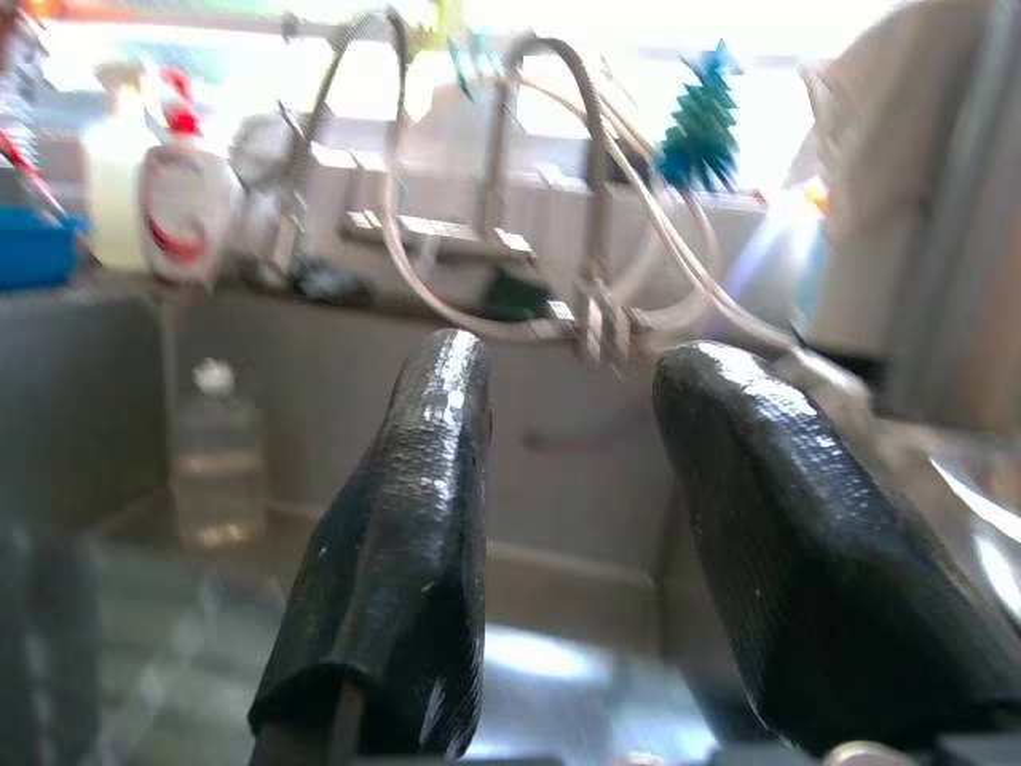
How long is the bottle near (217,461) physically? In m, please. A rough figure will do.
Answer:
0.17 m
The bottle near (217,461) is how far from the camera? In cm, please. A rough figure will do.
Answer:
58 cm
